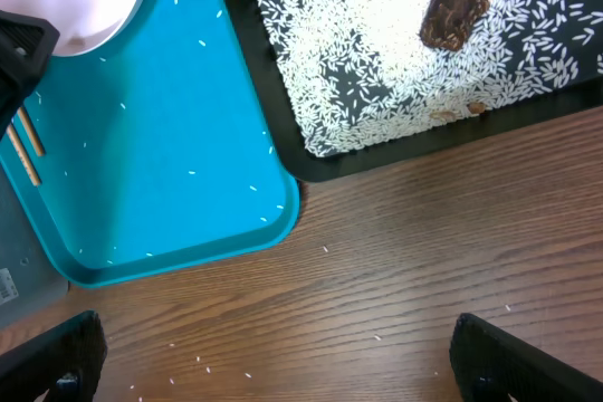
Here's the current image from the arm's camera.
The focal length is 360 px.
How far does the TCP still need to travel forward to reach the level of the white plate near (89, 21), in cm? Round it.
Still 27 centimeters.
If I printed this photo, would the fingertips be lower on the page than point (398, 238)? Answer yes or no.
Yes.
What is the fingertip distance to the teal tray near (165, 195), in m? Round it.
0.27 meters.
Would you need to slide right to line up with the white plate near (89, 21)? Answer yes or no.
no
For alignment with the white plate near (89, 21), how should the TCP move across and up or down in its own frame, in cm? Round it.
It's 16 centimeters left and 8 centimeters up.
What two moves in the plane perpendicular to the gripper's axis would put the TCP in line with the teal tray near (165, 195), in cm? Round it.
Move the gripper 11 centimeters left and 7 centimeters down.
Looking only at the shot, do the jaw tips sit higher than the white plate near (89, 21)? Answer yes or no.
No.
